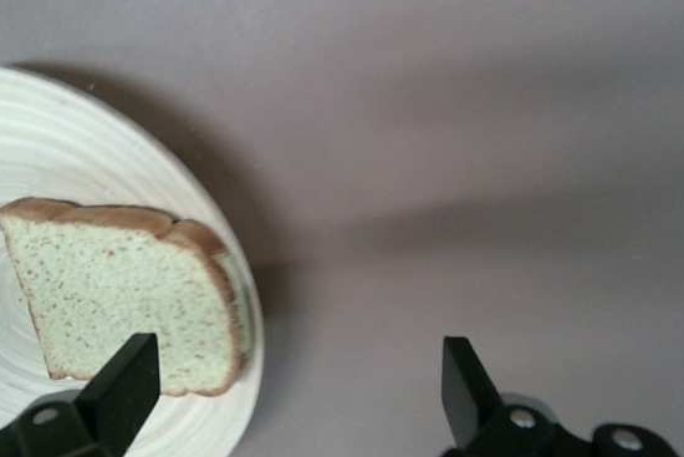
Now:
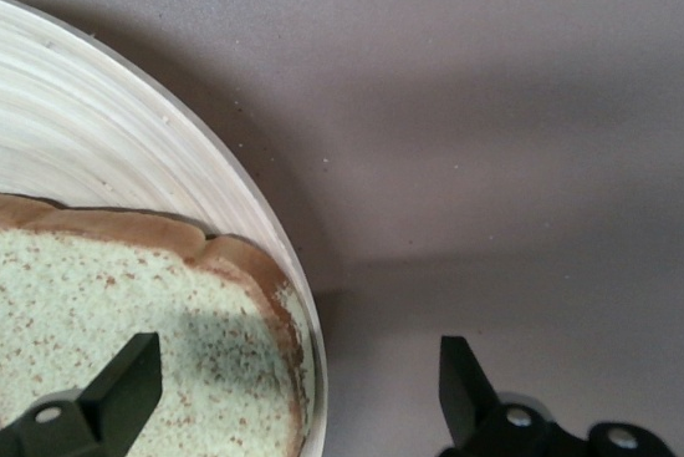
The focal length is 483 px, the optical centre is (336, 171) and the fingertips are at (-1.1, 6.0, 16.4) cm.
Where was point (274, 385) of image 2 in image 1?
[218, 315]
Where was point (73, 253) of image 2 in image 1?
[86, 236]
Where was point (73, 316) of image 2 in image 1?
[89, 279]
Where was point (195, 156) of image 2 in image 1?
[161, 168]
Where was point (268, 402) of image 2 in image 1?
[215, 328]
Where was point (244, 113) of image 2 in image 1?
[198, 135]
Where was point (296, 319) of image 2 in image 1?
[230, 272]
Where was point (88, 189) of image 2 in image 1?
[95, 193]
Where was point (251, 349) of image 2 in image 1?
[201, 292]
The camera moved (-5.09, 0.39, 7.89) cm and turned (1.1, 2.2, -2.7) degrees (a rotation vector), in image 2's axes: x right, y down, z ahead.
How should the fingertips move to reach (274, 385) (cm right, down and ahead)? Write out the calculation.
Match in image 1: (218, 315)
Lens distortion: small
With the camera's turn undone = (218, 315) rotated by (-1.1, -2.2, 2.7) degrees = (190, 320)
Shift in x = 190 - 274 = -84 px
Pixels from centre = 190 - 336 = -146 px
Depth = (focal length * move right - pixels from centre * move ahead) / shift = (483 * (-5.09) - (-146) * 7.89) / (-84) = (-2458.47 - (-1151.94)) / (-84) = -1306.53 / (-84) = 15.6 cm
Right of the camera = (x - centre x) * depth / focal length = (274 - 336) * 15.6 / 483 = -2.0 cm
Down from the camera = (y - centre y) * depth / focal length = (385 - 171) * 15.6 / 483 = 6.9 cm
From the fingertips = (right, down, depth) - fingertips = (-2.0, 6.9, 15.6) - (-1.1, 6.0, 16.4) = (-0.9, 0.9, -0.8) cm
Is that point where the fingertips would close? yes
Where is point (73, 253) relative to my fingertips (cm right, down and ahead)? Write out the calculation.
Match in image 1: (86, 236)
Lens distortion: small
With the camera's turn undone = (86, 236) rotated by (-1.1, -2.2, 2.7) degrees = (58, 234)
Shift in y = 234 - 253 = -19 px
Pixels from centre = 234 - 171 = 63 px
Depth = (focal length * move down - pixels from centre * move ahead) / shift = (483 * 0.39 - 63 * 7.89) / (-19) = (188.37 - 497.07) / (-19) = -308.7 / (-19) = 16.2 cm
Right of the camera = (x - centre x) * depth / focal length = (73 - 336) * 16.2 / 483 = -8.8 cm
Down from the camera = (y - centre y) * depth / focal length = (253 - 171) * 16.2 / 483 = 2.8 cm
From the fingertips = (right, down, depth) - fingertips = (-8.8, 2.8, 16.2) - (-1.1, 6.0, 16.4) = (-7.7, -3.2, -0.2) cm
Is that point where the fingertips would close? no
